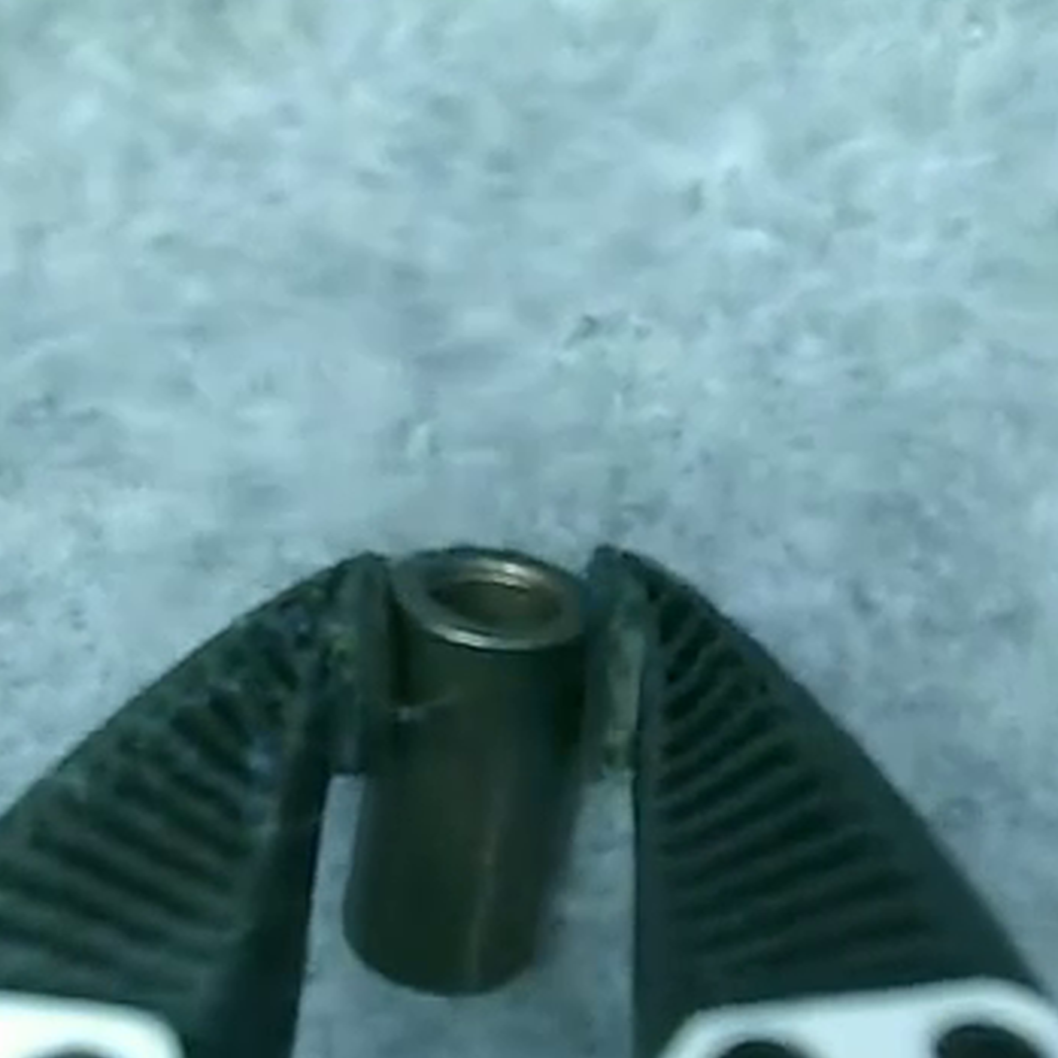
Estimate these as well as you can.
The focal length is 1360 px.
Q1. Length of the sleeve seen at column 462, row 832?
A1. 36mm

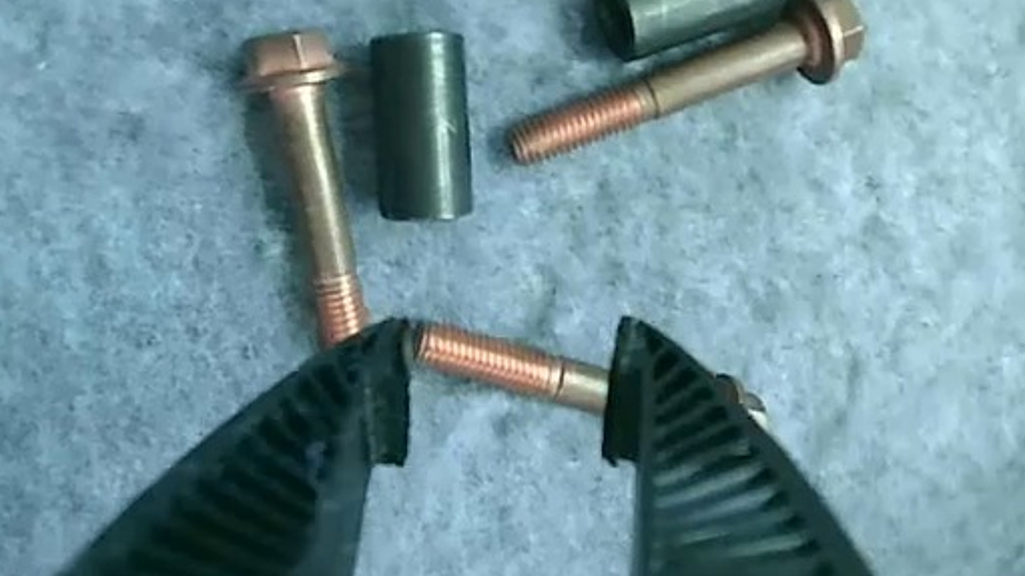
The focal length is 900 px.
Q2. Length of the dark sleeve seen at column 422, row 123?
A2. 34mm

